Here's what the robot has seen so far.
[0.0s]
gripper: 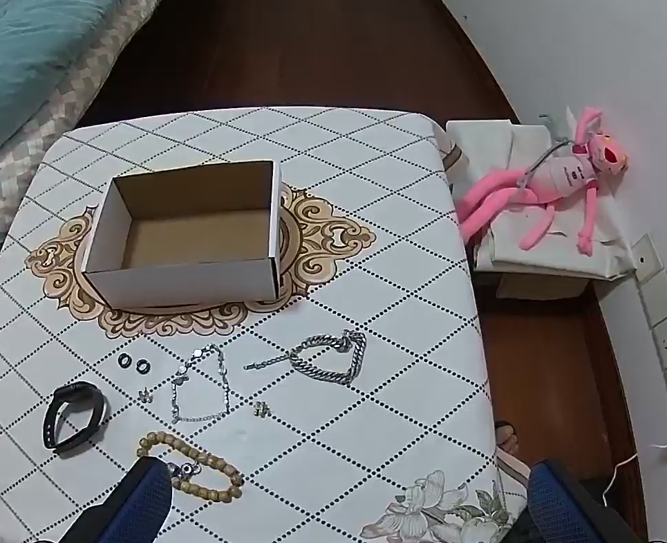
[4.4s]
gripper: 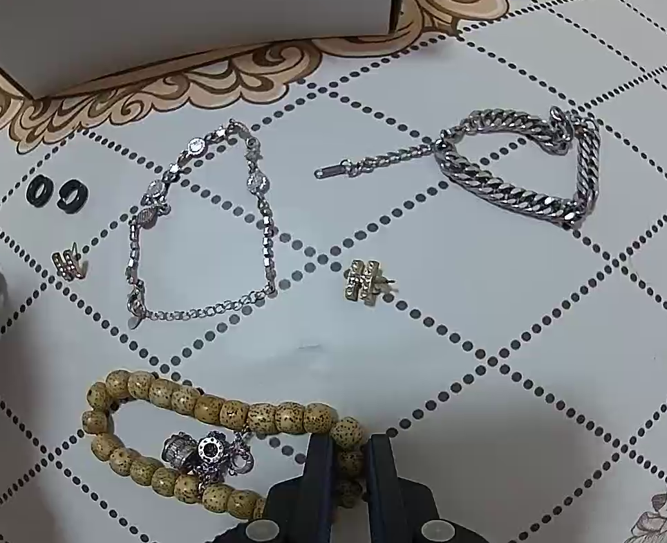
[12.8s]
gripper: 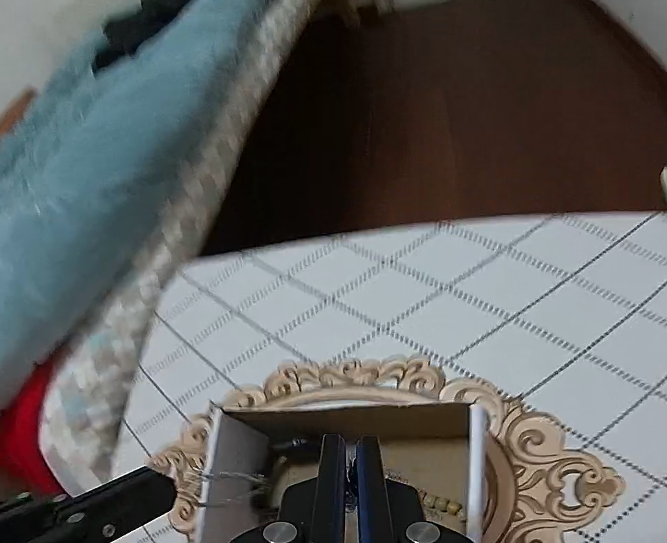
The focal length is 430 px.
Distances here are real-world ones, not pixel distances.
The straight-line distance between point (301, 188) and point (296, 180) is 5 centimeters.
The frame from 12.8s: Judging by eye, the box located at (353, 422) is 27 centimeters from the camera.
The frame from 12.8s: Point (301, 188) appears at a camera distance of 125 centimeters.
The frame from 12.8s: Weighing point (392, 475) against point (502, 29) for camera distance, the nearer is point (392, 475).
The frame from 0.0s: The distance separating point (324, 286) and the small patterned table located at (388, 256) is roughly 7 centimeters.
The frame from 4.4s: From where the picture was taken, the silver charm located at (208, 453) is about 12 centimeters away.
